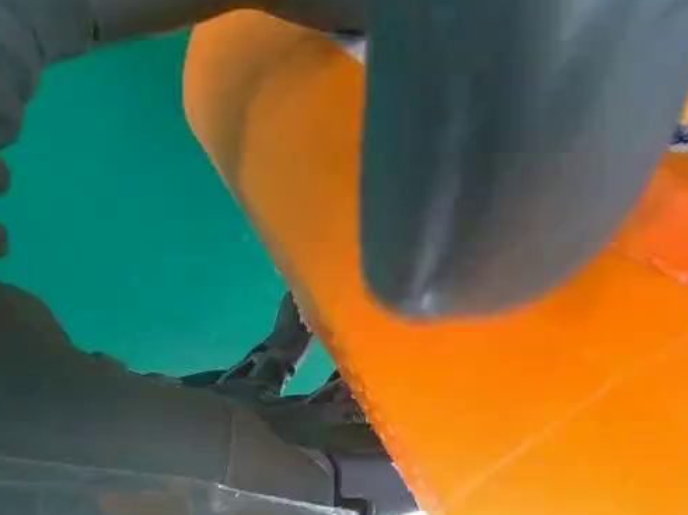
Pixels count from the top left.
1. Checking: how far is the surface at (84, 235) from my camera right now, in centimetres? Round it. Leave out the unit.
34
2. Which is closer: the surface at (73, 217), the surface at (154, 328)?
surface at (73, 217)
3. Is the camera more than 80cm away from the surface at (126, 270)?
no
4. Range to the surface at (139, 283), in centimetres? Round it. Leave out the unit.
37
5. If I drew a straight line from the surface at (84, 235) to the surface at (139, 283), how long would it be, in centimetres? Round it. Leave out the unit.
4
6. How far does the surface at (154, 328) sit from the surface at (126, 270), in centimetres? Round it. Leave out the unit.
5
